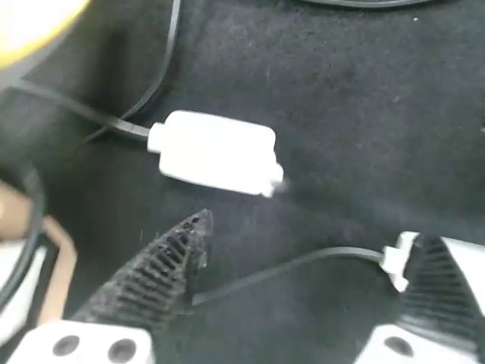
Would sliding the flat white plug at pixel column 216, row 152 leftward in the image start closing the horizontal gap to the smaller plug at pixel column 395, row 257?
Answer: No
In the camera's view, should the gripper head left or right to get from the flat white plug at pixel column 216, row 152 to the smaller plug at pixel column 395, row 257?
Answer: Right
